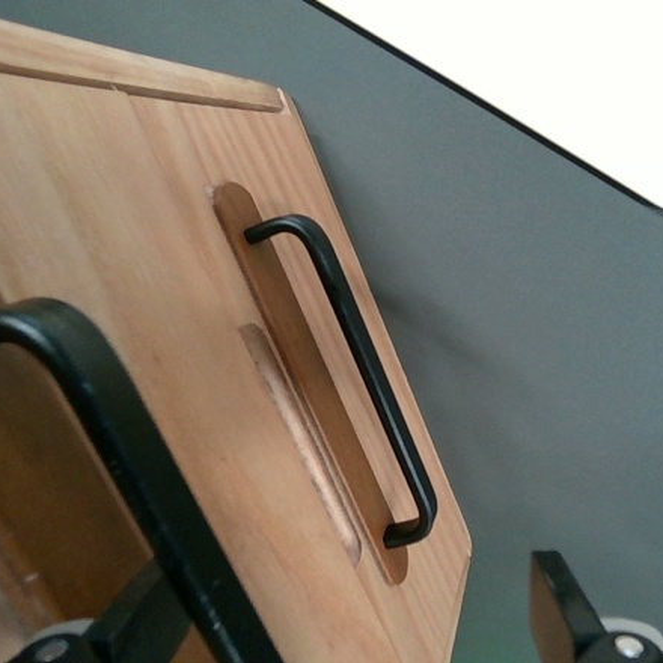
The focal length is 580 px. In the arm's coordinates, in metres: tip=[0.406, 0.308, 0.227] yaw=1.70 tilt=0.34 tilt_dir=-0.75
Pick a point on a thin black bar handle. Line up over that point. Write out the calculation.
Thin black bar handle: at (410, 531)
Where the gripper would land: (475, 319)
Error right in the image ≈ -0.011 m
Error up in the image ≈ -0.072 m
Image right, in the arm's axes = (cos(yaw), sin(yaw)) = (cos(1.70), sin(1.70)) = (-0.129, 0.992)
Image up, in the arm's axes = (-sin(yaw), cos(yaw)) = (-0.992, -0.129)
Move = error right · image right + error up · image up = -0.011 · (-0.129, 0.992) + (-0.072) · (-0.992, -0.129) = (0.073, -0.002) m
New position = tip + move = (0.406, 0.308) + (0.073, -0.002) = (0.479, 0.306) m
Length of the move = √(0.073² + (-0.002)²) = 0.073 m
Already lined up (within 0.02 m)? 0.073 ≥ 0.02, so no
